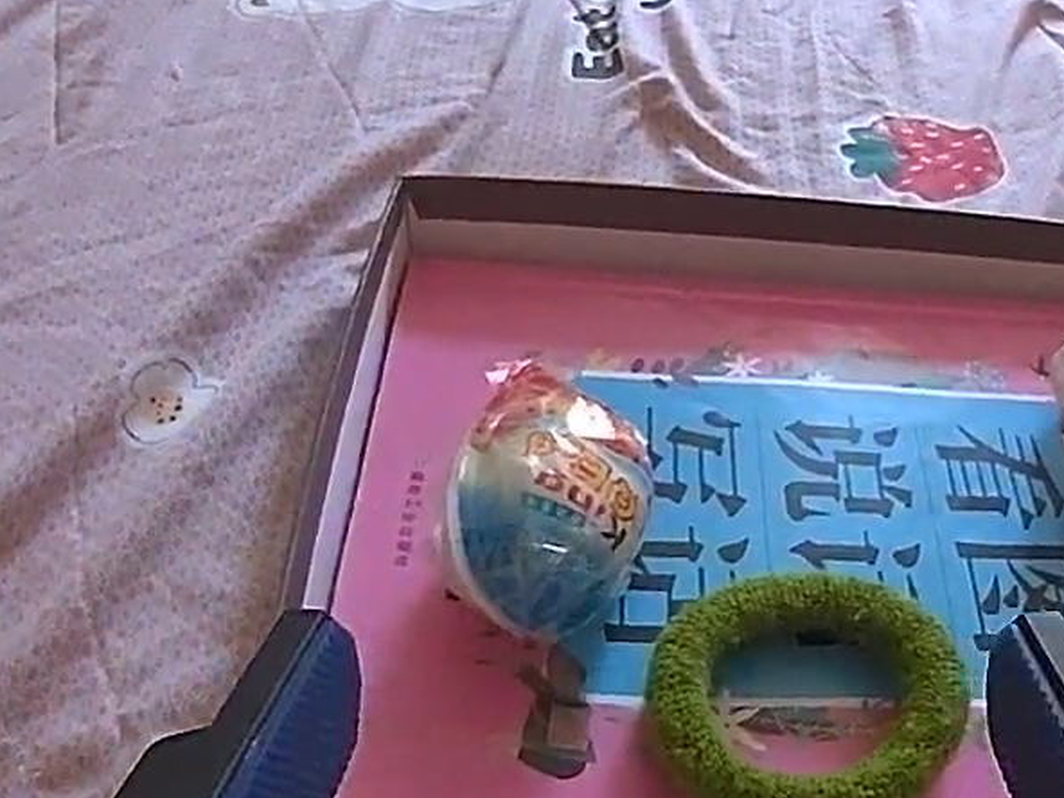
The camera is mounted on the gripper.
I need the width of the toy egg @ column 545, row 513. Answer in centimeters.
The real width of the toy egg @ column 545, row 513 is roughly 4.7 centimeters.
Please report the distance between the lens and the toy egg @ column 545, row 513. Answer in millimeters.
The estimated depth of the toy egg @ column 545, row 513 from the camera is 247 millimeters.
